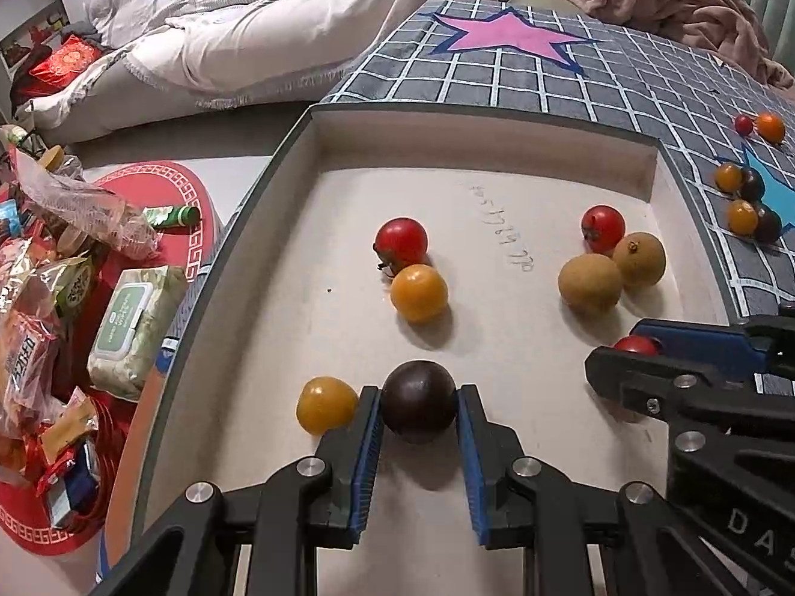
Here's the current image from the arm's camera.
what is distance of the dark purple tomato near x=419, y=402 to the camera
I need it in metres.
About 0.105 metres.

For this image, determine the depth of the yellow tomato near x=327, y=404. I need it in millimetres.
About 112 millimetres.

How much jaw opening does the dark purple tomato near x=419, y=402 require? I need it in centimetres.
About 2.3 centimetres.

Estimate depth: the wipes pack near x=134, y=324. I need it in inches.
About 12.0 inches.

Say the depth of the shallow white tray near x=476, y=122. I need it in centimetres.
About 18.4 centimetres.

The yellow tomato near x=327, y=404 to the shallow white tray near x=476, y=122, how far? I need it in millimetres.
About 160 millimetres.

